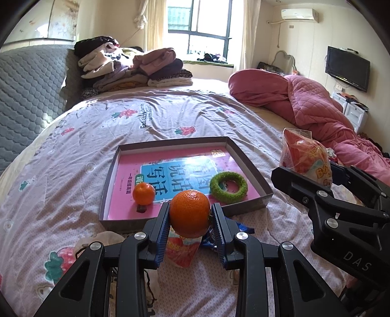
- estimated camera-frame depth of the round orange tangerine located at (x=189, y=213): 0.099 meters
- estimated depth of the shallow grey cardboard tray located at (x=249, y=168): 0.331 meters
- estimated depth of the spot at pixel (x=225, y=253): 0.064 meters
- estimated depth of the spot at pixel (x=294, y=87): 0.723 meters
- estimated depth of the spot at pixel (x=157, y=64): 1.024 meters
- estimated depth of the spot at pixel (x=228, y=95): 0.884 meters
